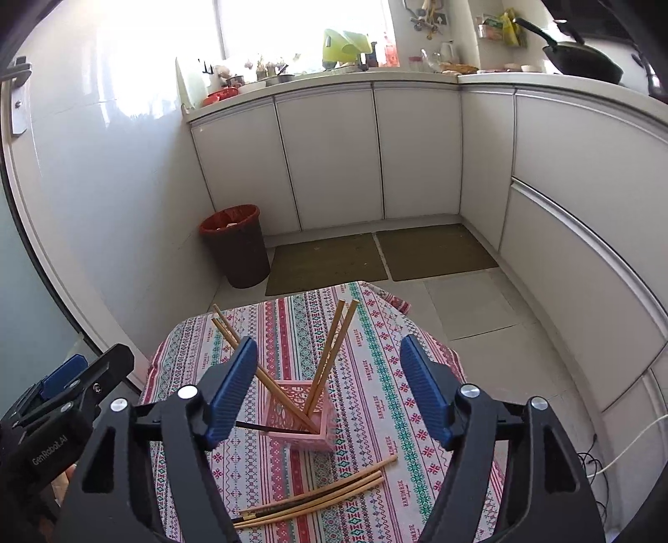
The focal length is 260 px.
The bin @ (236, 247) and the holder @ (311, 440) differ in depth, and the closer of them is the holder.
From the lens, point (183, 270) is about 33 inches away.
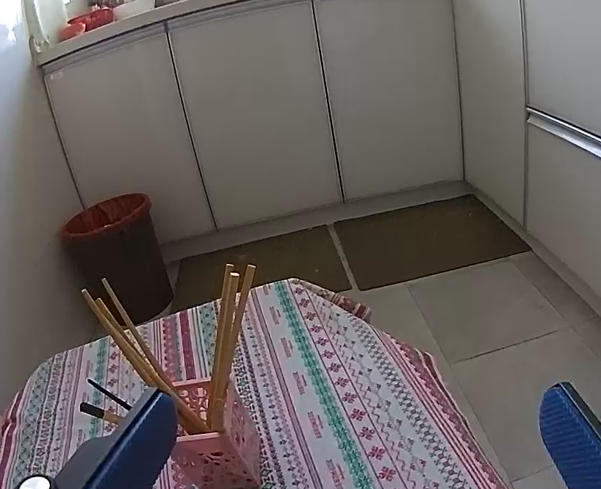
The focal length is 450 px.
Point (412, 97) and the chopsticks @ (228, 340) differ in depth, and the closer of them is the chopsticks @ (228, 340).
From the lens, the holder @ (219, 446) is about 15 inches away.
